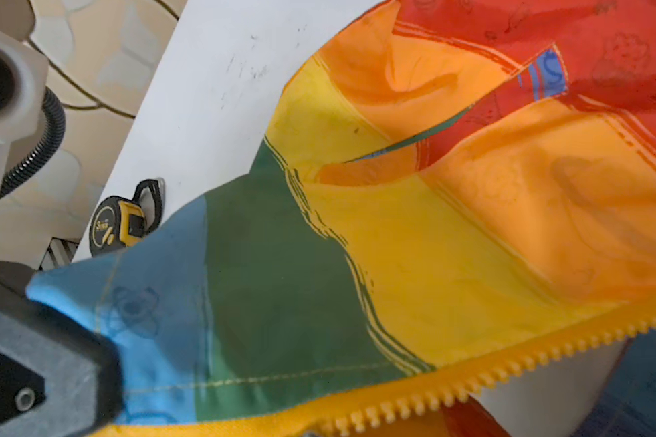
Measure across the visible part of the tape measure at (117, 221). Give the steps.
True size ≈ 8.2 cm
Opposite edges: (89, 235), (162, 201)
Size in pixels = sqrt((162 - 89)^2 + (235 - 201)^2) = 81 px
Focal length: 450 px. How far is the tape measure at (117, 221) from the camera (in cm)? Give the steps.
Distance = focal length * true size / size in pixels = 450 * 8.2 / 81 = 45.6 cm
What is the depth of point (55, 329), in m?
0.112
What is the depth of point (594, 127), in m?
0.168
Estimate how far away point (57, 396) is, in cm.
10.6
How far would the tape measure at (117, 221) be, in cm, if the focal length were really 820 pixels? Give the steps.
Distance = focal length * true size / size in pixels = 820 * 8.2 / 81 = 83.0 cm
